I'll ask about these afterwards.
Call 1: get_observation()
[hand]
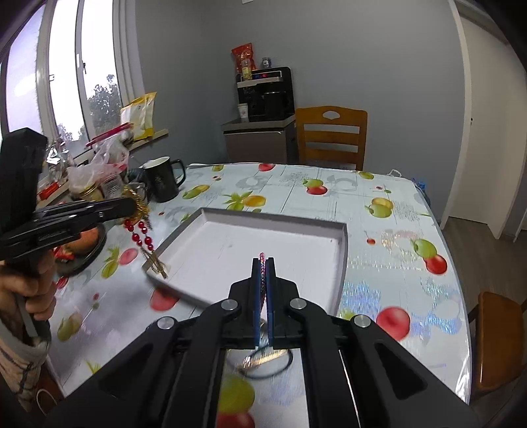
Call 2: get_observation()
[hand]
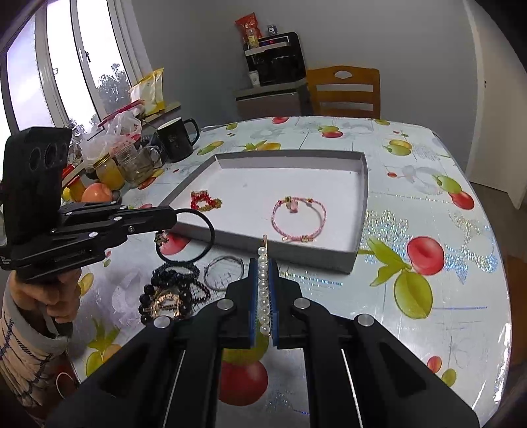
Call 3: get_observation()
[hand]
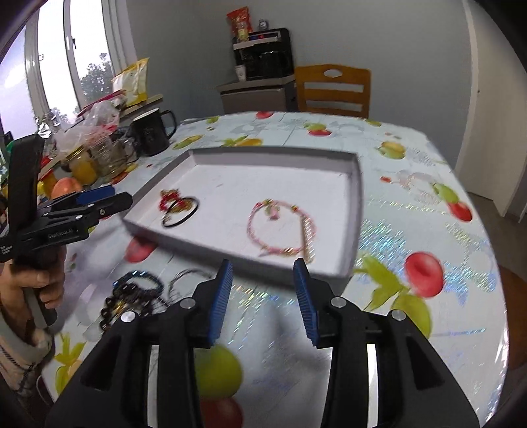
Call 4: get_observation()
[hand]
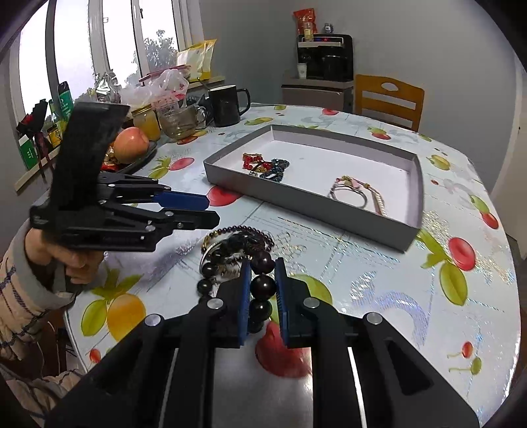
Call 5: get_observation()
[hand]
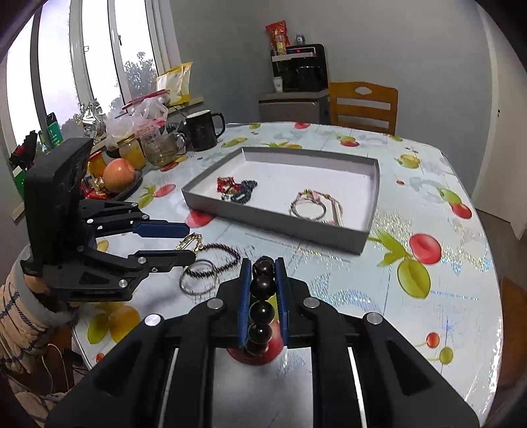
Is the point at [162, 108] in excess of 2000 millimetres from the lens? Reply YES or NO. NO
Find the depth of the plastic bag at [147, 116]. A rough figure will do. around 580 millimetres
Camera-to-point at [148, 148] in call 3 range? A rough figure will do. around 462 millimetres
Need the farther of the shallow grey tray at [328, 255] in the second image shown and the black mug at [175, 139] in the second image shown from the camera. the black mug
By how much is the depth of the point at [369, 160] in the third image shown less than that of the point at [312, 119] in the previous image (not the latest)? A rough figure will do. 215 millimetres
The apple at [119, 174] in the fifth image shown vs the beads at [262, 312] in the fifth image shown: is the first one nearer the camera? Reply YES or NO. NO
